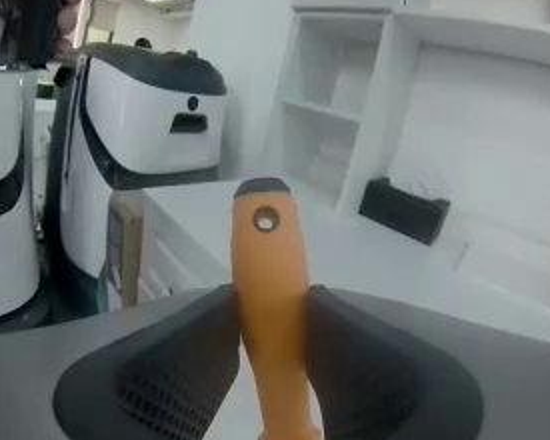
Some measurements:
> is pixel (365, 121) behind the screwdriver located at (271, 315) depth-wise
yes
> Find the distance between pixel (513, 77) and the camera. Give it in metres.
Pixel (513, 77) sits about 0.577 metres away.
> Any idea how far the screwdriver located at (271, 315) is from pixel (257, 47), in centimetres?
approx 124.2 centimetres
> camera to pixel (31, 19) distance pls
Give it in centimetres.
Looks like 11.0 centimetres.
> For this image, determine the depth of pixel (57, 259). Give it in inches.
Approximately 45.4 inches.
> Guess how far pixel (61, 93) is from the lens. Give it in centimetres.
Somewhere near 96.1 centimetres.
